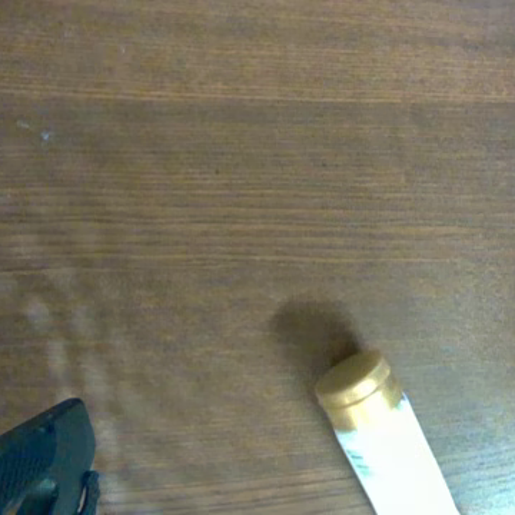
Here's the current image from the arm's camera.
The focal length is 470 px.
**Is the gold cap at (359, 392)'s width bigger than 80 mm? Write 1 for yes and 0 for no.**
0

